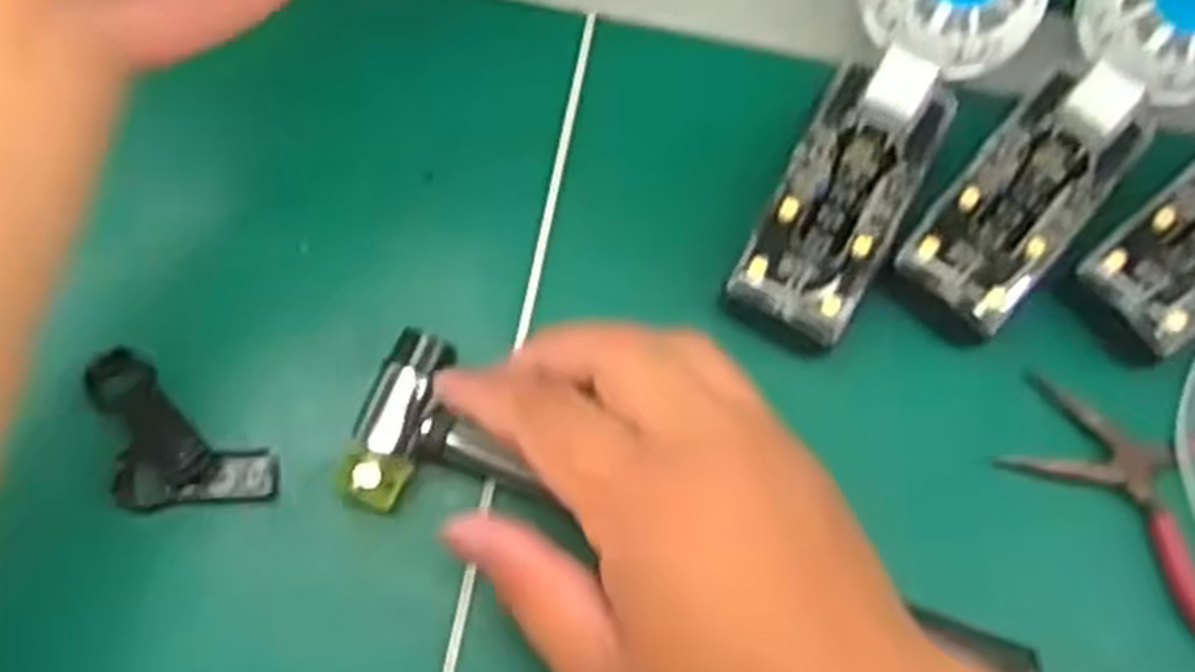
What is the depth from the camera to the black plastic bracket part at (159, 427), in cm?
40.6
